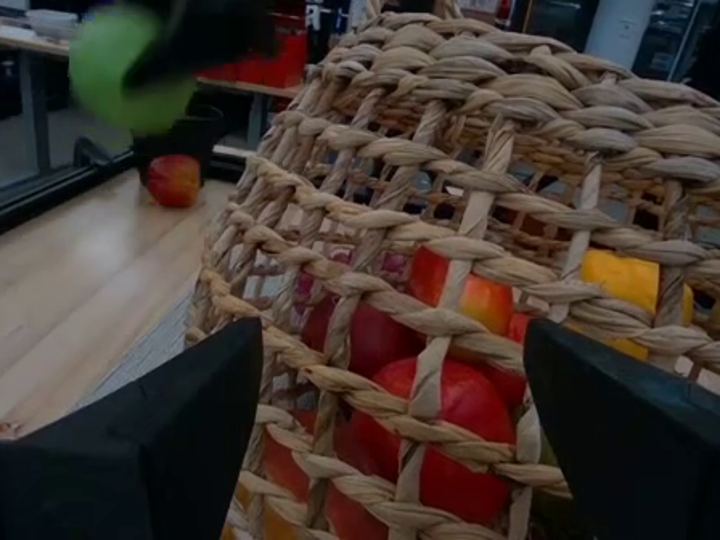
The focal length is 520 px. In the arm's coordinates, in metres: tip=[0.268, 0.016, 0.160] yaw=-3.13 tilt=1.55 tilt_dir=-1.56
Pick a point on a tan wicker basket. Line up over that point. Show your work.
Tan wicker basket: pixel (436, 89)
Where the gripper would land: below the picture
Offset right in the picture ~ 0.006 m
Offset up in the picture ~ 0.070 m
Picture right, in the arm's axes = (cos(yaw), sin(yaw)) = (cos(-3.13), sin(-3.13)) = (-1.000, -0.012)
Picture up, in the arm's axes = (-sin(yaw), cos(yaw)) = (0.012, -1.000)
Move = offset right * picture right + offset up * picture up = 0.006 * (-1.000, -0.012) + 0.070 * (0.012, -1.000) = (-0.005, -0.070) m
Goal = tip + move = (0.268, 0.016) + (-0.005, -0.070) = (0.263, -0.054) m
Distance to move = sqrt((-0.005)**2 + (-0.070)**2) = 0.070 m
Lined up before moving (within 0.02 m)? 0.070 >= 0.02, so no
